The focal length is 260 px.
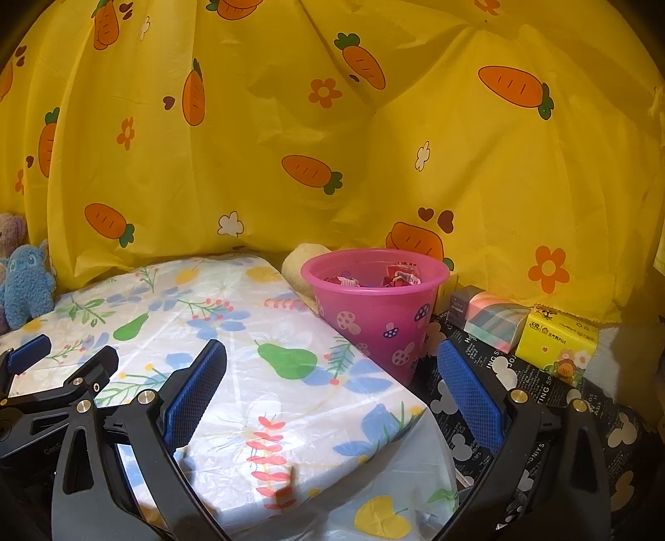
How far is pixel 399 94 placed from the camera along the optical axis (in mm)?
513

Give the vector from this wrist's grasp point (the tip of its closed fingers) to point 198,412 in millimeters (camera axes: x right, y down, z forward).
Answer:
(-51, 16, -53)

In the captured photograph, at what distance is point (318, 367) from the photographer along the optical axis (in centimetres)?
29.9

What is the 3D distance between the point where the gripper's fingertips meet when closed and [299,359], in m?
0.203

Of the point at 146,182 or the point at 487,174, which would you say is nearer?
the point at 487,174

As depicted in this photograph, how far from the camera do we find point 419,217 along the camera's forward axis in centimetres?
55.0

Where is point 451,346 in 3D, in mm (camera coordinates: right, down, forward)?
(51, 31, 97)

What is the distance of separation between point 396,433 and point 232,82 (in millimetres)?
764

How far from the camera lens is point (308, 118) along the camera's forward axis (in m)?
0.580

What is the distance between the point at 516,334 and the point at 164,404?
0.476 m

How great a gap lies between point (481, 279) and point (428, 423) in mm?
356

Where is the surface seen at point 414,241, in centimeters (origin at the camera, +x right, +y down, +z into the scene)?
(20.3, -7.5, 59.9)

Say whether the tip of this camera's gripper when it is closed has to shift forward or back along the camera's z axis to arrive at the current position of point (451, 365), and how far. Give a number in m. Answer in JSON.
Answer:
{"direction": "back", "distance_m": 0.035}

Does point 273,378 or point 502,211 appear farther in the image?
point 502,211

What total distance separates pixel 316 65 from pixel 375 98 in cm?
18.1

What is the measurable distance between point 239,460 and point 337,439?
9.4 centimetres

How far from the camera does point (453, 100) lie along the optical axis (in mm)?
399

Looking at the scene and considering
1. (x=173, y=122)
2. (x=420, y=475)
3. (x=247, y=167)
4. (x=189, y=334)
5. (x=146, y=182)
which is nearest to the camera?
(x=420, y=475)

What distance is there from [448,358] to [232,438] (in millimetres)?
213

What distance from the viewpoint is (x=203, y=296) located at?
1.478 ft

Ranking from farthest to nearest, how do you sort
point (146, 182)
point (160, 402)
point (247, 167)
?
point (247, 167)
point (146, 182)
point (160, 402)

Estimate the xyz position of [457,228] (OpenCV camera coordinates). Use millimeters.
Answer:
(275, -95, 504)

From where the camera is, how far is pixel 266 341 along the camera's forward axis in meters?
0.346

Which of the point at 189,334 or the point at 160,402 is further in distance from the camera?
the point at 189,334

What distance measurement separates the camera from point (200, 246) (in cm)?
56.6

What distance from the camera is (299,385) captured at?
0.888ft

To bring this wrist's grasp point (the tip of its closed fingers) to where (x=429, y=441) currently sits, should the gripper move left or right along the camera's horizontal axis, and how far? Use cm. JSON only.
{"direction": "right", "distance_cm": 11.3}
